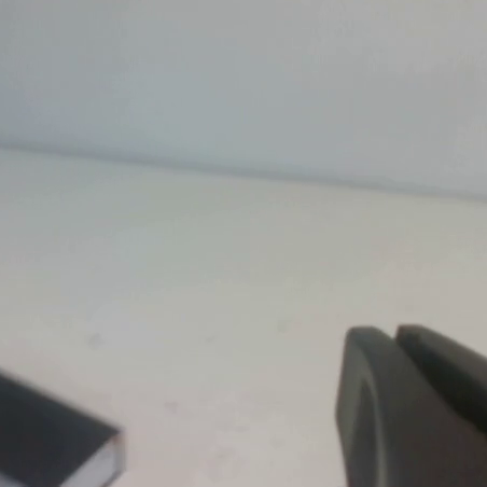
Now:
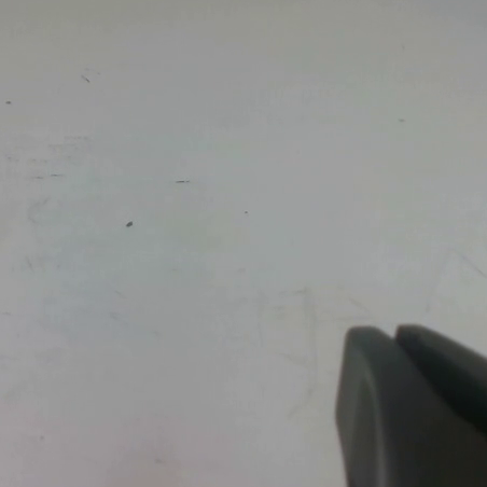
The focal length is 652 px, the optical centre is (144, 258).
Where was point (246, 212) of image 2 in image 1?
out of view
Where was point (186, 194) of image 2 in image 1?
hidden
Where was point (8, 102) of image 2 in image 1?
[205, 346]
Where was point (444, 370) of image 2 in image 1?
on the gripper
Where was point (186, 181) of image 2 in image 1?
hidden
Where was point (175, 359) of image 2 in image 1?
out of view
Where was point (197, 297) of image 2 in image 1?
out of view
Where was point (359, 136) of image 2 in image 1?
out of view
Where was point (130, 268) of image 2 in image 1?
out of view
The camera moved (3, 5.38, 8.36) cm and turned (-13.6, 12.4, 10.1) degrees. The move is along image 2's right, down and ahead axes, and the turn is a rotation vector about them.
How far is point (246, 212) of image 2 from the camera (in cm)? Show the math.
Same point in image 1: out of view, so can't triangulate
Estimated depth ≈ 35.1 cm
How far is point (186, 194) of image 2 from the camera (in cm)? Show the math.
Same point in image 1: hidden, so can't triangulate
Estimated depth ≈ 36.8 cm
